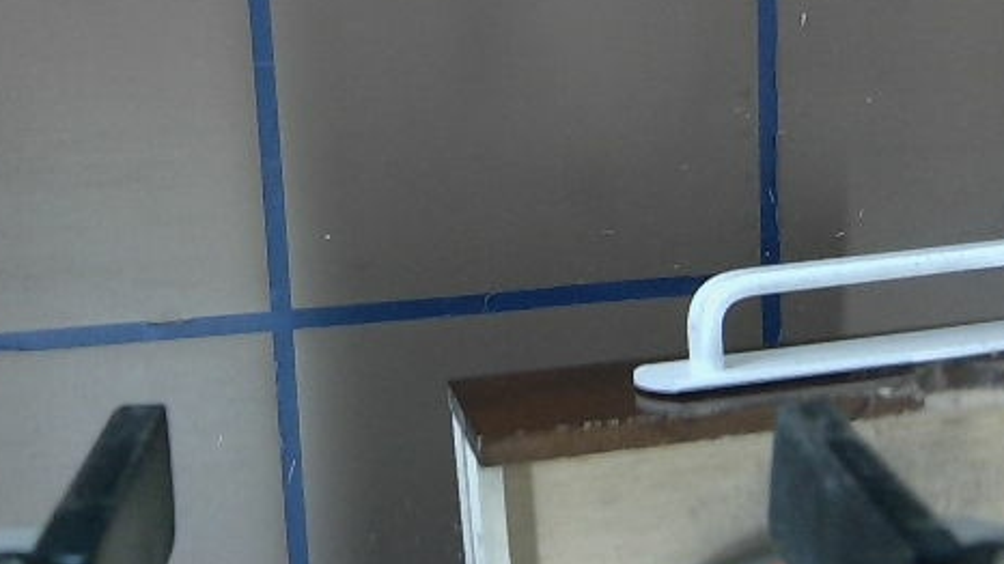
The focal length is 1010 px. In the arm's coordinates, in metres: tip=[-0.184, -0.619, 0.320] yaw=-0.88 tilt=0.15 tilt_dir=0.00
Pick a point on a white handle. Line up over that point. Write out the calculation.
White handle: pixel (705, 369)
Going straight down, the gripper lands at: (376, 191)
Gap right in the picture ~ 0.101 m
Gap up in the picture ~ -0.043 m
Picture right, in the arm's axes = (cos(yaw), sin(yaw)) = (cos(-0.88), sin(-0.88)) = (0.637, -0.771)
Picture up, in the arm's axes = (-sin(yaw), cos(yaw)) = (0.771, 0.637)
Move = gap right * picture right + gap up * picture up = 0.101 * (0.637, -0.771) + (-0.043) * (0.771, 0.637) = (0.031, -0.105) m
New position = tip + move = (-0.184, -0.619) + (0.031, -0.105) = (-0.153, -0.724) m
Length of the move = sqrt(0.031**2 + (-0.105)**2) = 0.109 m
Lined up already (within 0.02 m)? 0.109 >= 0.02, so no
